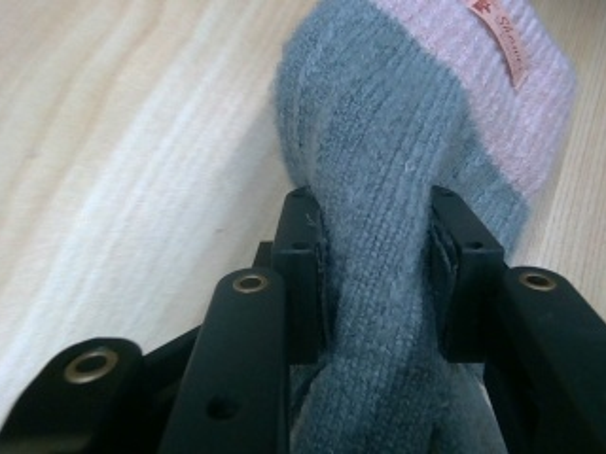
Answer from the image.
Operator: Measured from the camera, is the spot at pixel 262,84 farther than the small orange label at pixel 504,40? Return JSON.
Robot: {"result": true}
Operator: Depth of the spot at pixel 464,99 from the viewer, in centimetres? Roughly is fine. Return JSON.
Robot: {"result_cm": 9}
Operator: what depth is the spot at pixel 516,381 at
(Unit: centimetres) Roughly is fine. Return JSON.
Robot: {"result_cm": 6}
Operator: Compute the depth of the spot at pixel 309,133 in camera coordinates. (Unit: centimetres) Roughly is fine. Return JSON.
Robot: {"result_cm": 10}
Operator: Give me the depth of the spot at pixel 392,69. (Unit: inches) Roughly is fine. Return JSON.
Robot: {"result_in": 4}
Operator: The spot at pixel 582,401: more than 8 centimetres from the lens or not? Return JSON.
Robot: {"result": false}
